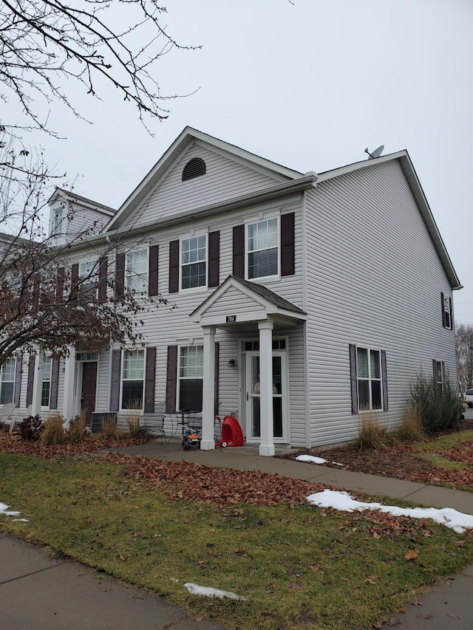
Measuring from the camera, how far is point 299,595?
4.00 meters

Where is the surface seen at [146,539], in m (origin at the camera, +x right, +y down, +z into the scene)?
(-0.96, 2.40, 5.36)

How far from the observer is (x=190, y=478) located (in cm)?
818

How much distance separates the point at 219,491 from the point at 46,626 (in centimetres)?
387

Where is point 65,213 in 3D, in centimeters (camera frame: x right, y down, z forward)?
(-644, -381, 1888)

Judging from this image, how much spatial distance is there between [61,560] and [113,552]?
49 centimetres

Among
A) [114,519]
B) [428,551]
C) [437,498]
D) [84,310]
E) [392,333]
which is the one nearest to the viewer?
[428,551]

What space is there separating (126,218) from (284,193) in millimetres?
6293

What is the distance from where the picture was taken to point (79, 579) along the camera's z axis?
4.41m

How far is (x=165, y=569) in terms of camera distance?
178 inches

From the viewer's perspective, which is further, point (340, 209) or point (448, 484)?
point (340, 209)

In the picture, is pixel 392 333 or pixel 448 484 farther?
pixel 392 333

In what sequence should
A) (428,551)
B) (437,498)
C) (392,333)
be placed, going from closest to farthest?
(428,551) → (437,498) → (392,333)

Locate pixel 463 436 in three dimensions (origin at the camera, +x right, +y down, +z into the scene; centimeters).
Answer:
(696, 375, 1541)

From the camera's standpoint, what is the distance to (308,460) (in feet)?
33.1

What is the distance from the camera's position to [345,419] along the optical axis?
1320 centimetres

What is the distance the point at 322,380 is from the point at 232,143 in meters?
6.95

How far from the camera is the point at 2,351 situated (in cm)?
959

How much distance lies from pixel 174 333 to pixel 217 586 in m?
10.7

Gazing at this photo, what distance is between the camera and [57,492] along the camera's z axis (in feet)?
24.6

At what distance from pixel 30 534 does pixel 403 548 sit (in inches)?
158

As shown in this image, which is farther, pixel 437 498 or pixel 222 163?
pixel 222 163

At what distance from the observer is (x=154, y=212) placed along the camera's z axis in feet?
52.0
